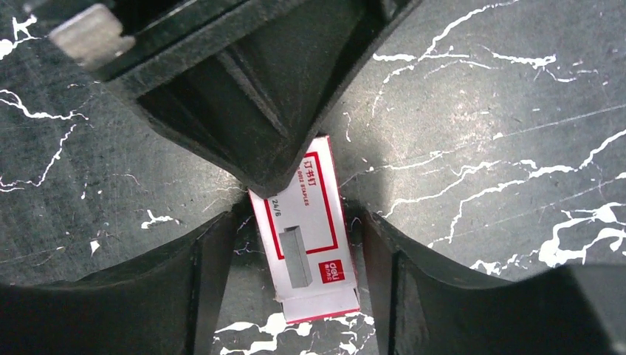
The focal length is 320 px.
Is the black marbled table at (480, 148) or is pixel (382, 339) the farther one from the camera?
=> The black marbled table at (480, 148) is the more distant one.
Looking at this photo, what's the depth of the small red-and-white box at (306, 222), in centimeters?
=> It's 13.9 cm away.
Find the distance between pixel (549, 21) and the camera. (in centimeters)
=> Depth: 13.5 cm.
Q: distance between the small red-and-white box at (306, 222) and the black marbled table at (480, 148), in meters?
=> About 0.086 m.
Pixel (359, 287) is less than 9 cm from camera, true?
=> No.
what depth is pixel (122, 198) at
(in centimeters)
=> Approximately 15.3 cm.
